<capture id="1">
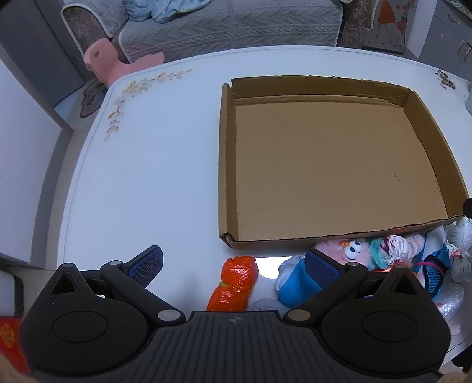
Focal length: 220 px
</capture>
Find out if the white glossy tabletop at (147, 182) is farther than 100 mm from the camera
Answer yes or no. Yes
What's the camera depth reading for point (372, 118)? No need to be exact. 293 mm
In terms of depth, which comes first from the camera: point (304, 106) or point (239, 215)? Point (239, 215)
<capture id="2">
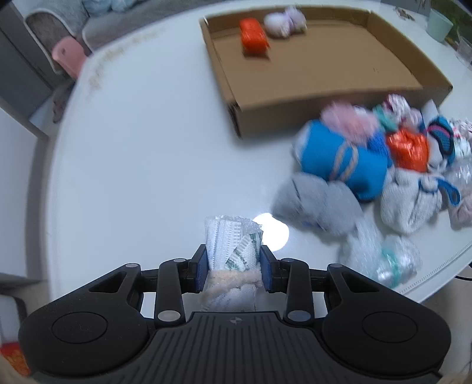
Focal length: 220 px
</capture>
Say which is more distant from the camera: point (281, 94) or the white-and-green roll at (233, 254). Point (281, 94)
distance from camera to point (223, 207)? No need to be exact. 210 mm
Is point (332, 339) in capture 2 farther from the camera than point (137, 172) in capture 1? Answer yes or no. No
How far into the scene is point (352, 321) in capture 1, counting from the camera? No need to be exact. 55 mm
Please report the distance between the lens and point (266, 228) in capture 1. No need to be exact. 253 mm
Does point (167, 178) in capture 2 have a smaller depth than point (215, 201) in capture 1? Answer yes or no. Yes
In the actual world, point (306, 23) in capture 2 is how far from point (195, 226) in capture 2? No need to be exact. 396 mm
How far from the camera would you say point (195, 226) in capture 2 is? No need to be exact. 207 mm
